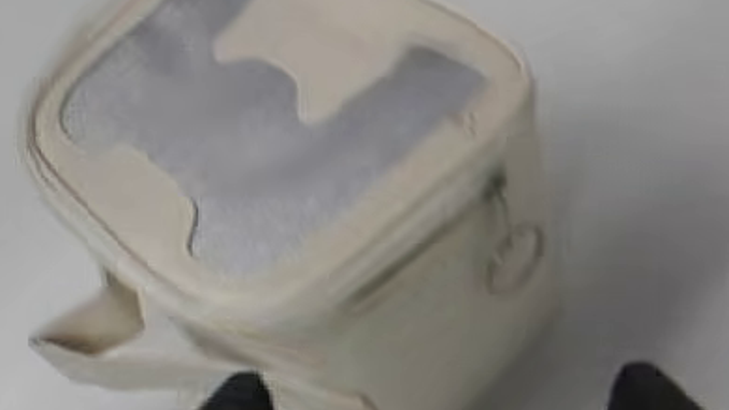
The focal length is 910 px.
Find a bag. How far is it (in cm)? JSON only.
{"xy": [296, 175], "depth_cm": 29.2}
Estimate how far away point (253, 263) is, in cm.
27.7
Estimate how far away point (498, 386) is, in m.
0.381
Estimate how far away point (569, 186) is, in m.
0.427
